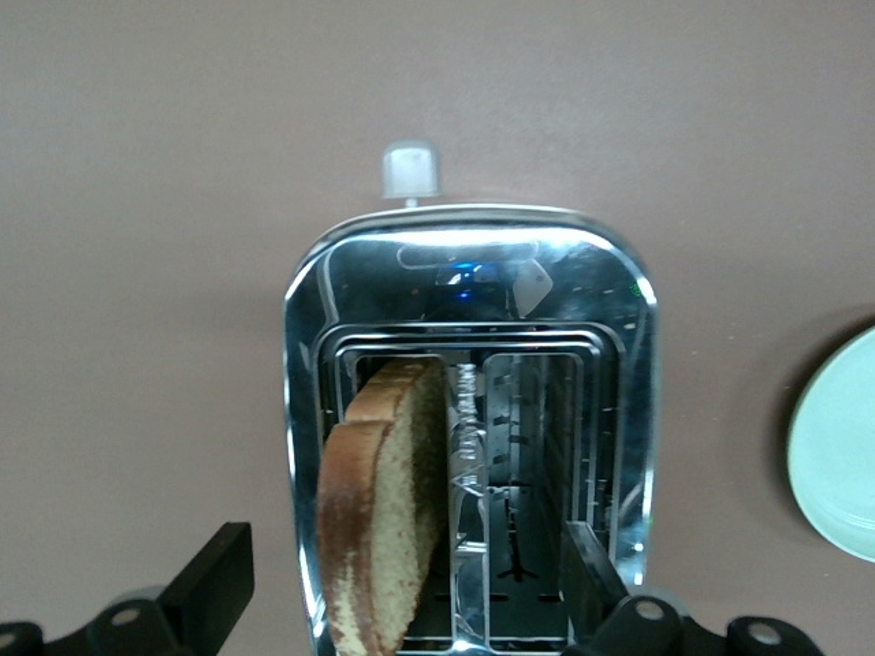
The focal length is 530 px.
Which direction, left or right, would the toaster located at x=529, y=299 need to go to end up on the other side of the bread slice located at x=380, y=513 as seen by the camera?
Left.
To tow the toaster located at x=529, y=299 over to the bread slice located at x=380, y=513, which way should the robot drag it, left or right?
Left.
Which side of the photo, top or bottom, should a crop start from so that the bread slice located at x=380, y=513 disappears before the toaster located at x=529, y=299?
Bottom.
